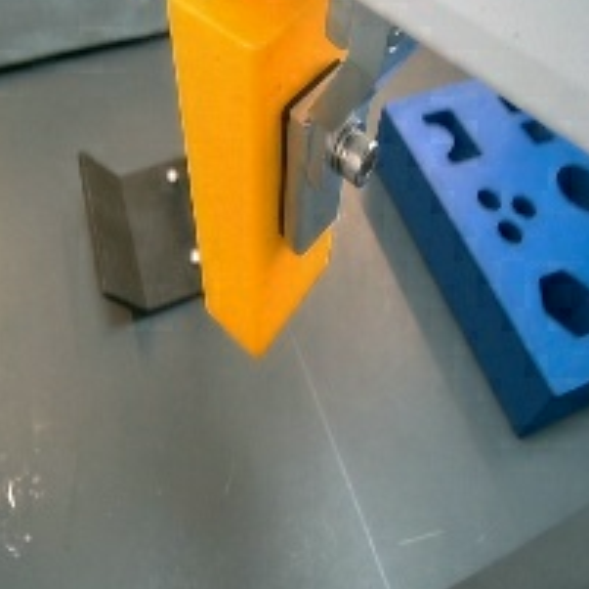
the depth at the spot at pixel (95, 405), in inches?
around 12in
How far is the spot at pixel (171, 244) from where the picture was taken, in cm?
around 38cm
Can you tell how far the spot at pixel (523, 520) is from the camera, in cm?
around 31cm
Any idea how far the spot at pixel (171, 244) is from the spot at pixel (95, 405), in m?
around 0.12m
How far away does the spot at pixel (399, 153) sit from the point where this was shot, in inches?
around 16in
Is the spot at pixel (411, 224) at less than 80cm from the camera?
yes
